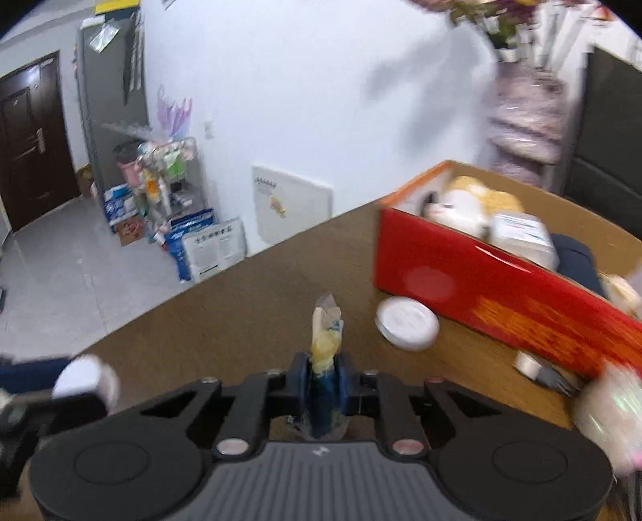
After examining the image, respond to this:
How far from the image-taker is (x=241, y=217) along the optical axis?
1.338 meters

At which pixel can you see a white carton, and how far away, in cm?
(521,236), 23.3 cm

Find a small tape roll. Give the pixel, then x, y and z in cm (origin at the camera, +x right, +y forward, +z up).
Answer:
(407,323), at (5.8, 20.0, -2.5)

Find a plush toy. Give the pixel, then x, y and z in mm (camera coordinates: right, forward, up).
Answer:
(469, 200), at (156, 282, 94)

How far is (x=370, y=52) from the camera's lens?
0.534m

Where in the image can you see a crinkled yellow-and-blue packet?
(327,340)

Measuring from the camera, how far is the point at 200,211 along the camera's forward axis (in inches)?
56.96

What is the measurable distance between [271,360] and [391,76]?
657 mm

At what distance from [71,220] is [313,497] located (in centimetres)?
360.8

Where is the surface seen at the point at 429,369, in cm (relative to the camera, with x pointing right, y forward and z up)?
(6.9, 18.0, -5.3)

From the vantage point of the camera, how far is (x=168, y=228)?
139.3 centimetres

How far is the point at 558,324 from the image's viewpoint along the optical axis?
0.153m

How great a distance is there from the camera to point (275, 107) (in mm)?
843

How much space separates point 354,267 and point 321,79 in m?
0.680

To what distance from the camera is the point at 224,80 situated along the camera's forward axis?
3.127 feet

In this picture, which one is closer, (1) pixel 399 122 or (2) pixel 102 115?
(1) pixel 399 122

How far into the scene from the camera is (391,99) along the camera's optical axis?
0.571 metres

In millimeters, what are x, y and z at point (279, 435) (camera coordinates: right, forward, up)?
(-22, 137, -75)

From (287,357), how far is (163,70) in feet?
6.742

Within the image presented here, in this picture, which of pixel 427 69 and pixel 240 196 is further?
pixel 240 196

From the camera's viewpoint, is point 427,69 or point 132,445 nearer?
point 132,445
